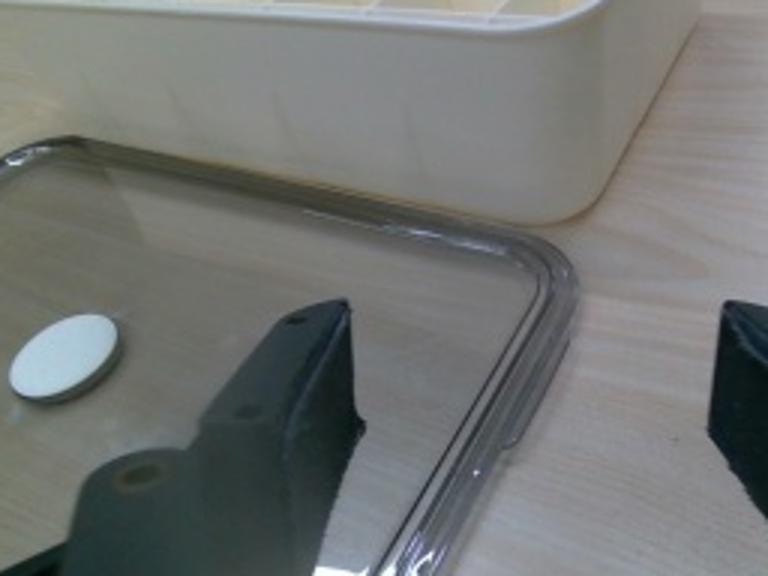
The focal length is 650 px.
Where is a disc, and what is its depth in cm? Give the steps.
Position in the image: (64, 358)
Opposite edges: (24, 401), (110, 315)
Size in pixels = √((110 - 24)² + (401 - 315)²) = 122 px
Real size ≈ 3.8 cm
Distance = focal length × real size / size in pixels = 650 × 3.8 / 122 = 20.2 cm
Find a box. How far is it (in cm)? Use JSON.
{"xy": [412, 112], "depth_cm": 21.2}
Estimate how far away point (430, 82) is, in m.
0.200
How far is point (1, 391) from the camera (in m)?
0.217
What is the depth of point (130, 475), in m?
0.066
